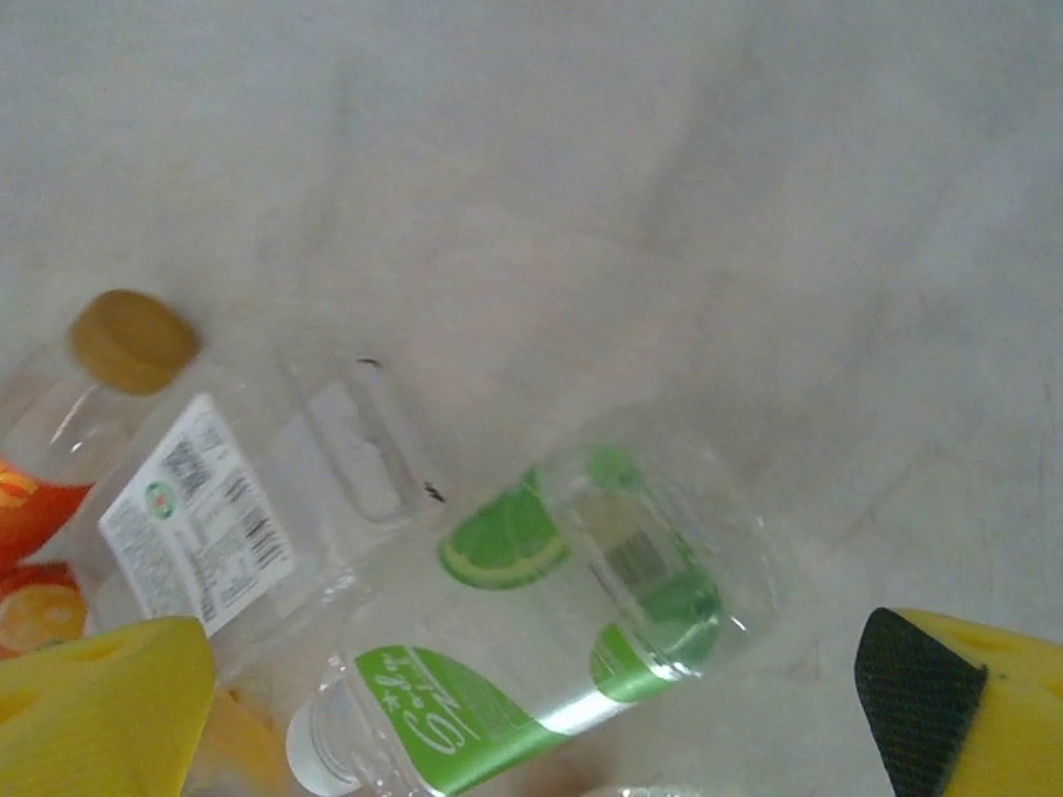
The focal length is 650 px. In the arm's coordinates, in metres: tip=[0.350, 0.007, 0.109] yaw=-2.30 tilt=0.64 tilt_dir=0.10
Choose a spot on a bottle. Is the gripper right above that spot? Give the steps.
Bottle: pixel (618, 572)
Going straight down, the gripper lands at: (644, 561)
Error right in the image ~ -0.004 m
Error up in the image ~ -0.002 m
Image right, in the arm's axes = (cos(yaw), sin(yaw)) = (cos(-2.30), sin(-2.30)) = (-0.666, -0.746)
Image up, in the arm's axes = (-sin(yaw), cos(yaw)) = (0.746, -0.666)
Move = error right * image right + error up * image up = -0.004 * (-0.666, -0.746) + (-0.002) * (0.746, -0.666) = (0.001, 0.004) m
Target = tip + move = (0.350, 0.007) + (0.001, 0.004) = (0.351, 0.011) m
Length of the move = sqrt(0.001**2 + 0.004**2) = 0.004 m
Lined up (within 0.02 m)? 0.004 < 0.02, so yes
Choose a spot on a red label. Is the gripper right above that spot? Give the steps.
Red label: pixel (35, 507)
Going straight down, the gripper lands at: (644, 561)
Error right in the image ~ -0.269 m
Error up in the image ~ -0.014 m (measured parallel to the ground, though from here the point appears above the landing spot)
Image right, in the arm's axes = (cos(yaw), sin(yaw)) = (cos(-2.30), sin(-2.30)) = (-0.666, -0.746)
Image up, in the arm's axes = (-sin(yaw), cos(yaw)) = (0.746, -0.666)
Move = error right * image right + error up * image up = -0.269 * (-0.666, -0.746) + (-0.014) * (0.746, -0.666) = (0.169, 0.210) m
Target = tip + move = (0.350, 0.007) + (0.169, 0.210) = (0.519, 0.217) m
Length of the move = sqrt(0.169**2 + 0.210**2) = 0.270 m
Lined up (within 0.02 m)? 0.270 >= 0.02, so no
